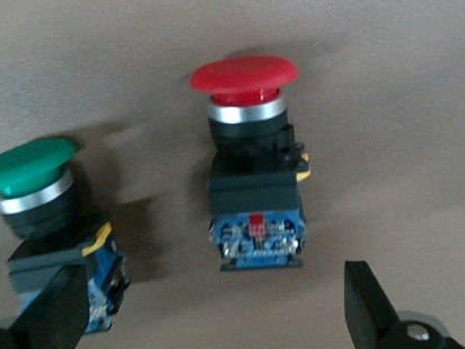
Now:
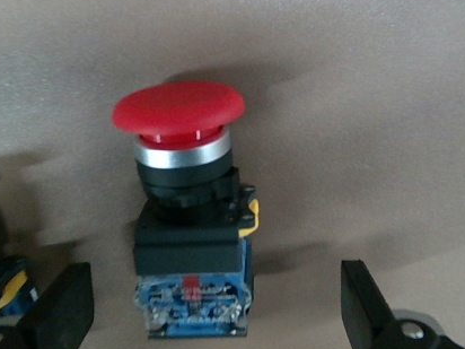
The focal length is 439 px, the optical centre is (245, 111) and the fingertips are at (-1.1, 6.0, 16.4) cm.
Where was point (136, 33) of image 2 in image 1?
[200, 18]
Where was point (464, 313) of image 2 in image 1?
out of view
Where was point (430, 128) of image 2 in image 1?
[450, 90]
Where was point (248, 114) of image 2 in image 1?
[298, 82]
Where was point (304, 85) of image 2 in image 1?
[343, 56]
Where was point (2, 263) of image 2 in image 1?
[90, 217]
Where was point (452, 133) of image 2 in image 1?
out of view
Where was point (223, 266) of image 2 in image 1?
[283, 204]
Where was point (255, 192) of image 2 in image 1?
[305, 148]
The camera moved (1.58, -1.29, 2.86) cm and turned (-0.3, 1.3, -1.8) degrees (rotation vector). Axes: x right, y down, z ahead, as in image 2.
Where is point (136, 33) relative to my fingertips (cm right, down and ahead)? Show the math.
In image 1: (200, 18)
Lens distortion: small
Without the rotation = (200, 18) rotated by (0.3, -1.3, 1.8) degrees = (193, 14)
Parallax in x = 193 − 136 = 57 px
Pixels from centre = 193 − 245 = -52 px
Depth = (focal length × move right − pixels from centre × move ahead) ÷ parallax = (439 × 1.58 − (-52) × 2.86) ÷ 57 = (693.62 − (-148.72)) ÷ 57 = 842.34 ÷ 57 = 14.8 cm
Right of the camera = (x − centre x) × depth ÷ focal length = (136 − 245) × 14.8 ÷ 439 = -3.7 cm
Down from the camera = (y − centre y) × depth ÷ focal length = (33 − 111) × 14.8 ÷ 439 = -2.6 cm
Offset = (right, down, depth) − fingertips = (-3.7, -2.6, 14.8) − (-1.1, 6.0, 16.4) = (-2.6, -8.6, -1.6) cm
If I closed now, would that point be between the fingertips? no
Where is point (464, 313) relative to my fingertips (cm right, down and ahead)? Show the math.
In image 1: out of view, so can't triangulate
Depth by eye ≈ 16.9 cm
Right of the camera ≈ 8.6 cm
Down from the camera ≈ 7.9 cm
Offset = (right, down, depth) − fingertips = (8.6, 7.9, 16.9) − (-1.1, 6.0, 16.4) = (9.7, 1.9, 0.5) cm
If I closed now, would that point be between the fingertips? no
